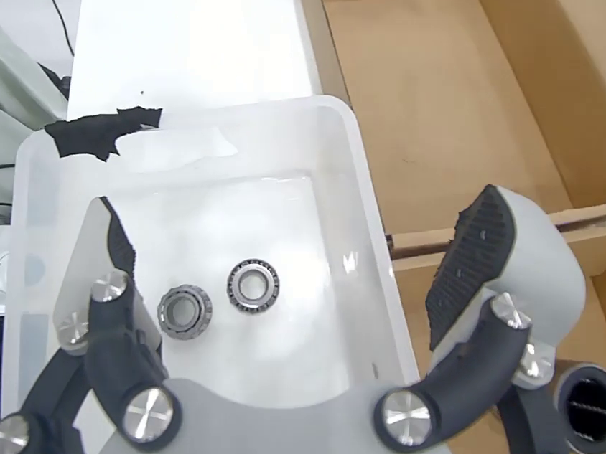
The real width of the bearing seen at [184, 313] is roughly 3.8 centimetres.
